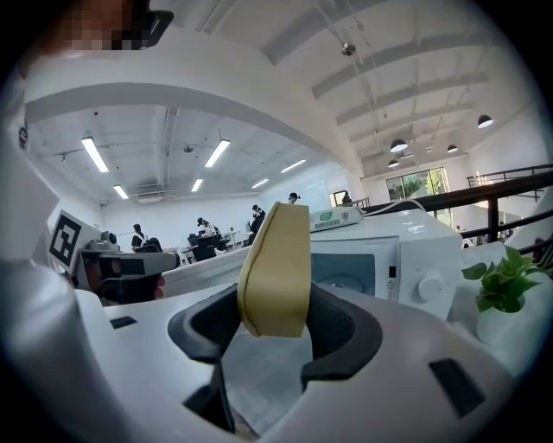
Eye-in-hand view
camera-to-white microwave at (381, 260) distance: 7.3 inches
camera-to-food container at (279, 268) distance: 3.3 inches
camera-to-point at (203, 159) distance: 159.5 inches
